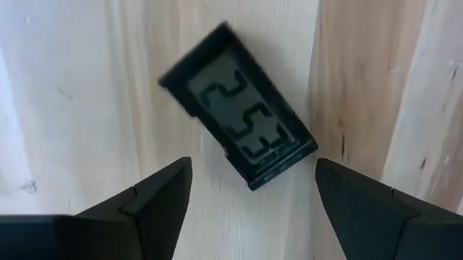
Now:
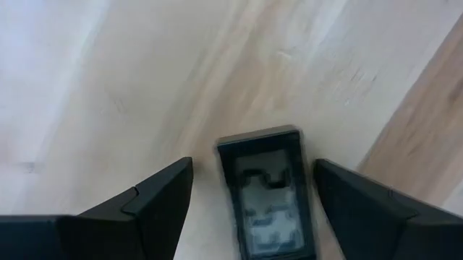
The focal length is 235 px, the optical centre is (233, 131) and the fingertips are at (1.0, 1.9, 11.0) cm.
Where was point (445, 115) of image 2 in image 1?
out of view
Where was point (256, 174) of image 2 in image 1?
[214, 89]
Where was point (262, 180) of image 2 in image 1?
[222, 91]
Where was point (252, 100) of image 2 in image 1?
[178, 21]
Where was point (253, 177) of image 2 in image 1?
[213, 93]
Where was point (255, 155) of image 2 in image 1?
[202, 71]
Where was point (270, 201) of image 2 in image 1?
[241, 108]
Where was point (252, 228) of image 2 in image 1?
[237, 141]
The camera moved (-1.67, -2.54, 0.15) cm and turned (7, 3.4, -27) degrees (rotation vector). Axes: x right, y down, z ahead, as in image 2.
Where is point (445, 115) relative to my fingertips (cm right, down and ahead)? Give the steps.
Match in image 1: out of view, so can't triangulate
Depth by eye ~ 9.7 cm
Right of the camera ~ 8.9 cm
Down from the camera ~ -0.7 cm
From the fingertips = (right, down, depth) - fingertips = (8.9, -0.7, 9.7) - (1.0, 1.9, 11.0) = (7.9, -2.6, -1.3) cm
Is that point where the fingertips would close? no
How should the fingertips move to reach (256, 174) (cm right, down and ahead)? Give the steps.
Match in image 1: (214, 89)
Lens distortion: small
Without the rotation = (214, 89) rotated by (-7, -3.4, 27) degrees = (215, 110)
Parallax in y = 110 - 174 = -64 px
Pixels from centre = 110 - 131 = -21 px
Depth = (focal length * move down - pixels from centre * move ahead) / parallax = (235 * (-2.54) - (-21) * 0.15) / (-64) = (-596.9 - (-3.15)) / (-64) = -593.75 / (-64) = 9.3 cm
Right of the camera = (x - centre x) * depth / focal length = (256 - 233) * 9.3 / 235 = 0.9 cm
Down from the camera = (y - centre y) * depth / focal length = (174 - 131) * 9.3 / 235 = 1.7 cm
From the fingertips = (right, down, depth) - fingertips = (0.9, 1.7, 9.3) - (1.0, 1.9, 11.0) = (-0.1, -0.2, -1.7) cm
Is that point where the fingertips would close? yes
